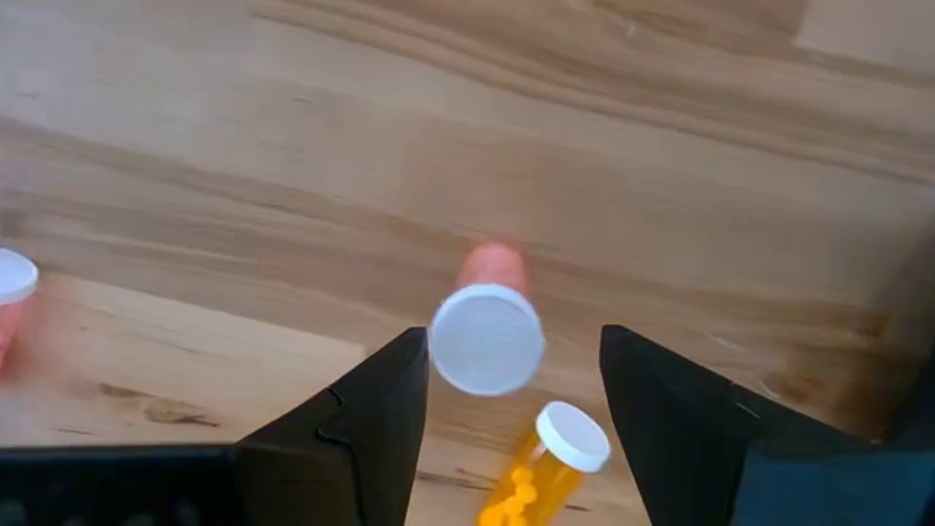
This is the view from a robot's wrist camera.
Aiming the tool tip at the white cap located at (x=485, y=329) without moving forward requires 0.009 metres left and 0.004 metres up.
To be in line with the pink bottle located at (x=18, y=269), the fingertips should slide 0.185 metres left.
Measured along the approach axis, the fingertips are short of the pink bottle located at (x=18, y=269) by 0.069 metres.
